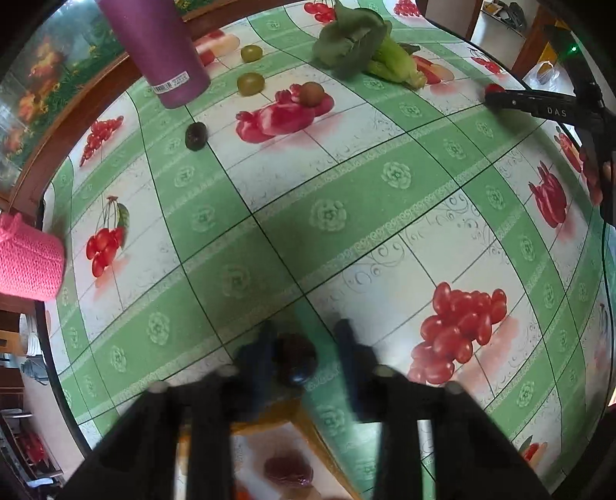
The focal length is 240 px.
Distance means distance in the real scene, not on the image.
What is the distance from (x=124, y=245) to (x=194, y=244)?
0.249ft

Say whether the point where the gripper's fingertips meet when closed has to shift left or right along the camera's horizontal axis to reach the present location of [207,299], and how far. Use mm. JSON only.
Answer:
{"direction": "left", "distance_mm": 60}

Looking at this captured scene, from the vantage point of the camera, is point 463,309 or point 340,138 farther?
point 340,138

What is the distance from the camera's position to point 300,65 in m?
0.186

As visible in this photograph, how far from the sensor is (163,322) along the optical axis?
0.136 meters

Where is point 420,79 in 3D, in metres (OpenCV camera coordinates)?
(0.109, -0.174, 0.149)

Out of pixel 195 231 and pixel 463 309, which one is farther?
pixel 195 231

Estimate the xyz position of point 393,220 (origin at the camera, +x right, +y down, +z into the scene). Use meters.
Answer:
(0.056, -0.028, 0.138)

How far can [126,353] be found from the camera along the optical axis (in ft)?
0.439

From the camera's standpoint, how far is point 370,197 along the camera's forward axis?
143 millimetres

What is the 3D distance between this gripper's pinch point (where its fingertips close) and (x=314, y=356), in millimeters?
21

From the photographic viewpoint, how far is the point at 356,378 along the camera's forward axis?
3.01 inches

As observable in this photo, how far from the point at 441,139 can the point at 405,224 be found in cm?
9.4

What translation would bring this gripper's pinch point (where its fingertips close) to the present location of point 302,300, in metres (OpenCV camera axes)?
(-0.001, -0.015, 0.002)

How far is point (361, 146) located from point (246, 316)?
0.459ft

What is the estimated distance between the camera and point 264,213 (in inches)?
5.77

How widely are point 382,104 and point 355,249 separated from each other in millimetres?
139

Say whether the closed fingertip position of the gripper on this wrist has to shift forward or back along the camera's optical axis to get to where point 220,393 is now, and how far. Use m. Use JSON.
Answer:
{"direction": "back", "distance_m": 0.065}

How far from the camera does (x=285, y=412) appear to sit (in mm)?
89

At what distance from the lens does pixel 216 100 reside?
0.183 meters

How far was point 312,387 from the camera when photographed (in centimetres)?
12.1

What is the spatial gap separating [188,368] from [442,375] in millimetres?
159

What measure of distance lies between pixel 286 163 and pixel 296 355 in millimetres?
124

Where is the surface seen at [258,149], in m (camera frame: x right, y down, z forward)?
(-0.034, -0.086, 0.160)

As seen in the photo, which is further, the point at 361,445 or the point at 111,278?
the point at 111,278
